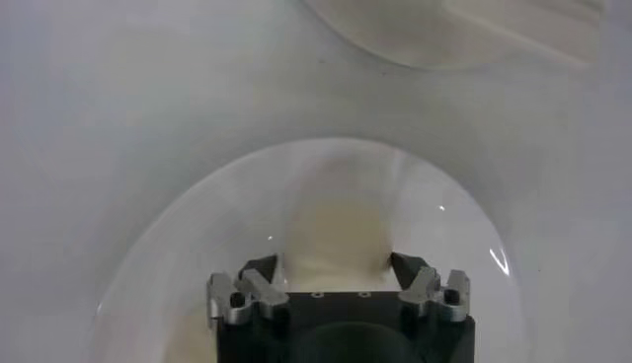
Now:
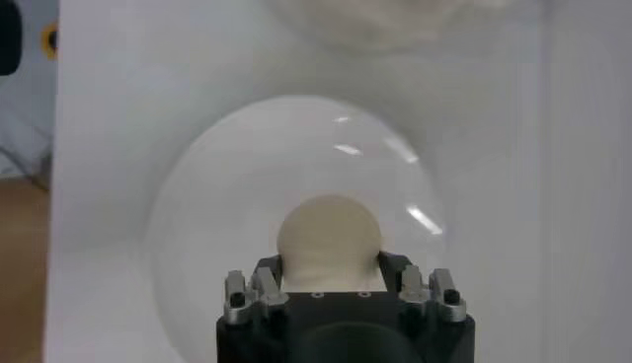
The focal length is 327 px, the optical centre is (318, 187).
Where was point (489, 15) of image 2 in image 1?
[595, 18]
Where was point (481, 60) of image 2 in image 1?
[580, 82]
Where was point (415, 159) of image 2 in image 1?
[493, 229]
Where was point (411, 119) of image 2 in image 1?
[483, 165]
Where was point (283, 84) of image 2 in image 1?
[308, 113]
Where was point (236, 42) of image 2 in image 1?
[241, 50]
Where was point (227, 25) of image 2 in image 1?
[229, 23]
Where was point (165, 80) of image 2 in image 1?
[131, 105]
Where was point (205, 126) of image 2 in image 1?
[190, 175]
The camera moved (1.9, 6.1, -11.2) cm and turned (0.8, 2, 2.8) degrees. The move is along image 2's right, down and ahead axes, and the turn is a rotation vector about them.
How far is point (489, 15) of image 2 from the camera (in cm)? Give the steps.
Same point in image 1: (595, 18)
Lens distortion: small
With the camera's turn undone = (595, 18) rotated by (-0.8, -2, -2.8) degrees = (566, 16)
Parallax in x = 566 − 489 = 77 px
Pixels from centre = 566 − 318 = 248 px
Depth = (focal length × move right − pixels from centre × move ahead) / parallax = (327 × 1.9 − 248 × (-11.2)) / 77 = (621.3 − (-2777.6)) / 77 = 3398.9 / 77 = 44.1 cm
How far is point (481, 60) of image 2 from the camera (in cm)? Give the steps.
Same point in image 1: (580, 82)
Lens distortion: small
With the camera's turn undone = (580, 82) rotated by (-0.8, -2, -2.8) degrees = (556, 78)
Parallax in x = 556 − 481 = 75 px
Pixels from centre = 556 − 318 = 238 px
Depth = (focal length × move right − pixels from centre × move ahead) / parallax = (327 × 1.9 − 238 × (-11.2)) / 75 = (621.3 − (-2665.6)) / 75 = 3286.9 / 75 = 43.8 cm
